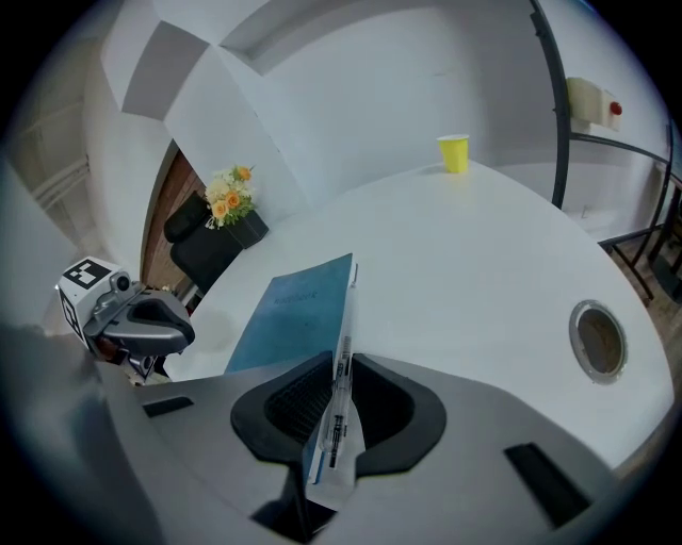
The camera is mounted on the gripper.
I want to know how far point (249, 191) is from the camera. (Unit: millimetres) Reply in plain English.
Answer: The distance between the lens and point (249, 191) is 383 millimetres.
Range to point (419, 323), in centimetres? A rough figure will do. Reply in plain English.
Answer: Point (419, 323) appears at a camera distance of 11 centimetres.
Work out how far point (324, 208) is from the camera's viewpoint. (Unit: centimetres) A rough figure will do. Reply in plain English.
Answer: In this image, the depth of point (324, 208) is roughly 44 centimetres.
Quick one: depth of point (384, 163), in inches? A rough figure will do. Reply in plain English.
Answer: Looking through the camera, point (384, 163) is about 19 inches away.
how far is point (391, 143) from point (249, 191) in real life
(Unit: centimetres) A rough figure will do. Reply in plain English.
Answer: Measured point to point, point (249, 191) and point (391, 143) are 49 centimetres apart.
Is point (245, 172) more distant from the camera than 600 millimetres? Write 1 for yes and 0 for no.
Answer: 0
